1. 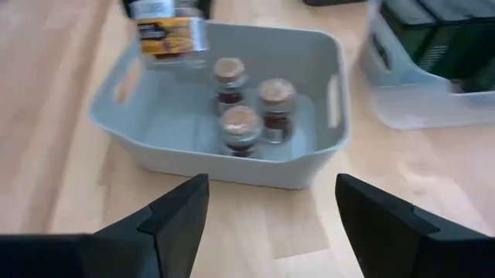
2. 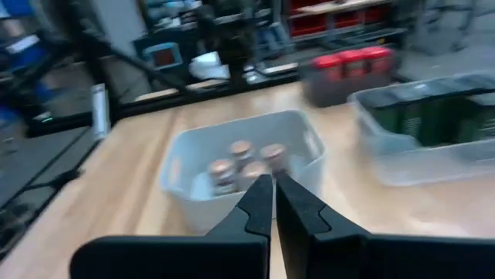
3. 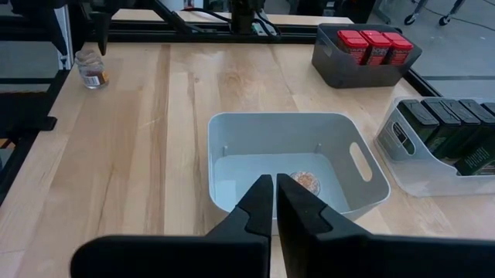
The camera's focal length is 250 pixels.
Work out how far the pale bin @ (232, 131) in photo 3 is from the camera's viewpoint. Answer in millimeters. ~350 millimetres
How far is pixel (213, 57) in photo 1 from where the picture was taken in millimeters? ~285 millimetres
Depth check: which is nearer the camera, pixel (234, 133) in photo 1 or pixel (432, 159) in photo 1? Pixel (234, 133) in photo 1
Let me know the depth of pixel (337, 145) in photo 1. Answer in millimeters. ~168 millimetres
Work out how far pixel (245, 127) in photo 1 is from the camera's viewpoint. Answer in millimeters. ~203 millimetres
